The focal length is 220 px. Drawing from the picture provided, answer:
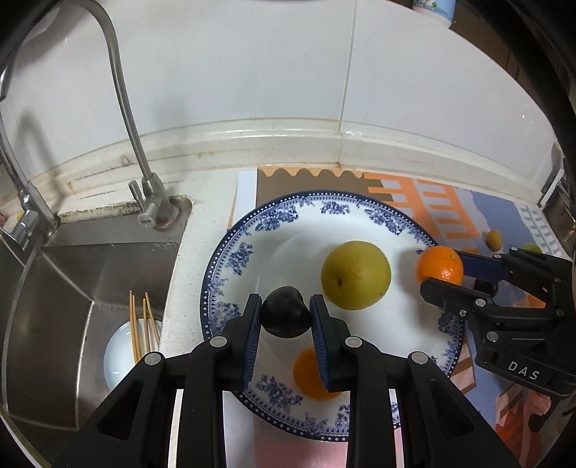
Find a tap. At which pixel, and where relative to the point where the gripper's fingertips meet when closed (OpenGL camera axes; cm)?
(126, 109), offset (-13.5, 15.0, 0.5)

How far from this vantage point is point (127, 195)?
0.802 feet

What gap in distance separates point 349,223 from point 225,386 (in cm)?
17.8

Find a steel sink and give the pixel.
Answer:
(72, 280)

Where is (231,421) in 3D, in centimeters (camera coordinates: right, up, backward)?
(-3.5, -11.3, -10.5)

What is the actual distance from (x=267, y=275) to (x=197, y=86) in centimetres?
22.8

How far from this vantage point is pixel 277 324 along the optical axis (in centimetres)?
10.7

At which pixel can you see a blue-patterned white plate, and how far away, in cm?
(273, 223), 19.7 cm

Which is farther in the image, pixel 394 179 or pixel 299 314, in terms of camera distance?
pixel 394 179

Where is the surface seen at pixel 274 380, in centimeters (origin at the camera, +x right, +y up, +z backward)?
(-0.6, -8.4, -11.8)

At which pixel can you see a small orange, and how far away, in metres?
(306, 376), 0.106 metres

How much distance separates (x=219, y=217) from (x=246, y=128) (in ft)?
0.40

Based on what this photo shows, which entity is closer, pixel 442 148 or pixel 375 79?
pixel 375 79

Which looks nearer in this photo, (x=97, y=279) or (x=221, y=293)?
(x=221, y=293)

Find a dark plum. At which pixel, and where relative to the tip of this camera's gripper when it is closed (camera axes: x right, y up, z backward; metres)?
(286, 316), offset (0.001, -0.001, 0.024)

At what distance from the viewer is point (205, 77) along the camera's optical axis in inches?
7.40

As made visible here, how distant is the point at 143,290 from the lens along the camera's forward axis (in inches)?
11.14

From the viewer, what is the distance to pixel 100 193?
9.86 inches

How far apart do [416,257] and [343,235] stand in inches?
2.93

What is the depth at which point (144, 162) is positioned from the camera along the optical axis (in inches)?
6.87

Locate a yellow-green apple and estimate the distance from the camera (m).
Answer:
[356, 275], 0.128 m

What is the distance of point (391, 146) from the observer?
257mm

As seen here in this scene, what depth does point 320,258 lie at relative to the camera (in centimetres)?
18.1
